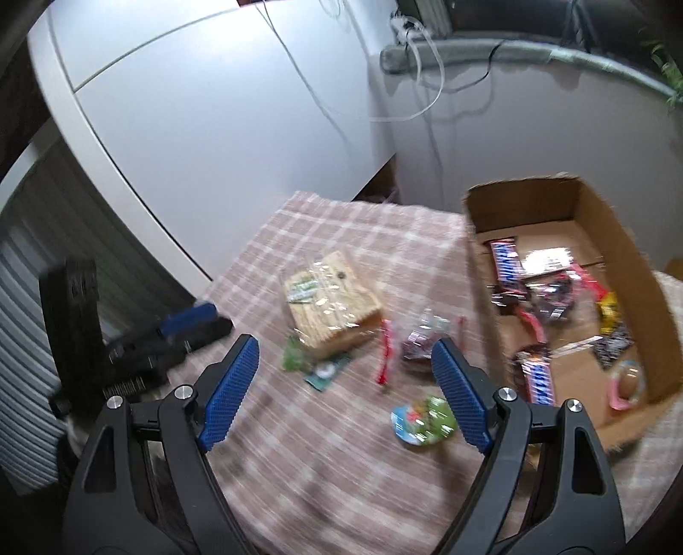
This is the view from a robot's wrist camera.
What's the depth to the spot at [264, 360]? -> approx. 0.257 meters
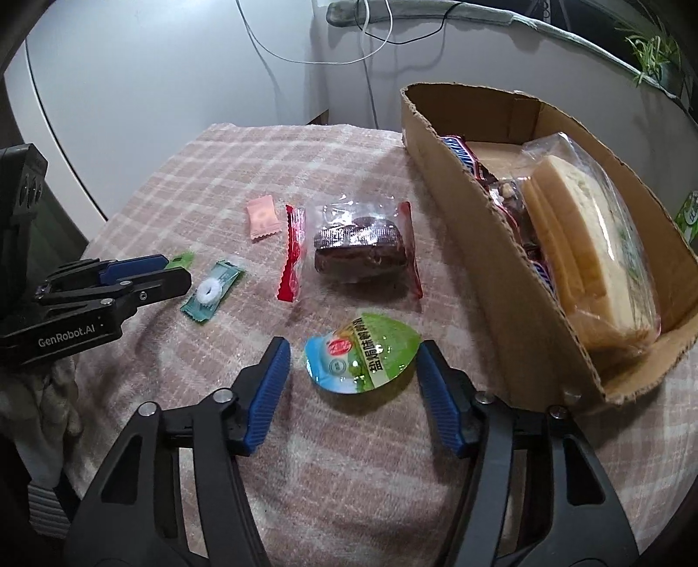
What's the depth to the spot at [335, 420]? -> approx. 0.104 meters
